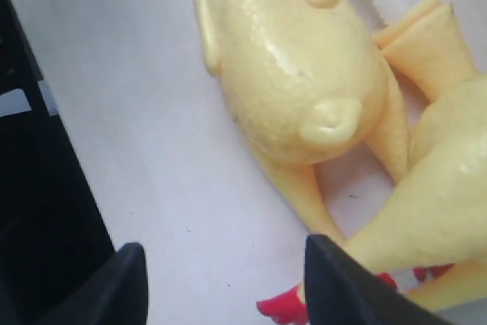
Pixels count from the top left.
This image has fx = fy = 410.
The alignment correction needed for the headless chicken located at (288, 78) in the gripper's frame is 3 cm to the right and 5 cm up.
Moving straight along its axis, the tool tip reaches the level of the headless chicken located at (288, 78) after 8 cm.
